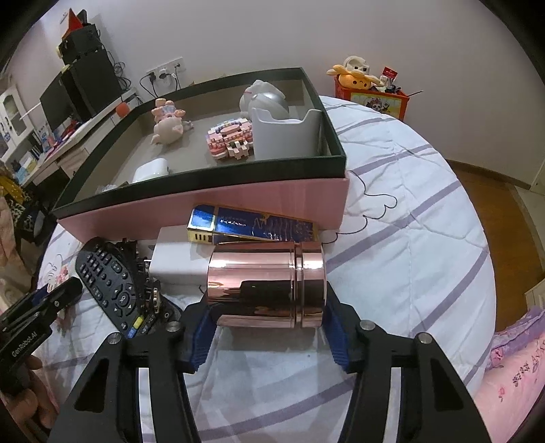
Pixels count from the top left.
1. How much distance separates the camera from the white charger located at (181, 256), in centimeters? A rough figure will do.
Roughly 13 cm.
2. Please report the distance between the lens and the pig figurine located at (167, 128). (in centimeters) A rough figure will do.
Depth: 22 cm.
3. Which one is farther, camera-wise: the grey holder located at (286, 136) or the rose-gold metal canister located at (266, 290)?
The grey holder is the more distant one.
4. Tell me the distance from the viewpoint to the pink brick model located at (230, 140). (in centimeters) A rough figure will do.
It's about 18 cm away.
5. Estimate the true distance between the surface at (164, 106) and the white charger located at (181, 256). (in centimeters) A rough figure will do.
I get 23 cm.
6. Camera-to-white earbud case located at (152, 170) range, in centimeters? A rough figure will do.
Somewhere near 18 cm.
7. Tell me how far it is between the grey holder located at (286, 136) and the pig figurine located at (167, 128). (in centimeters) A rough figure will do.
Best guess: 18 cm.
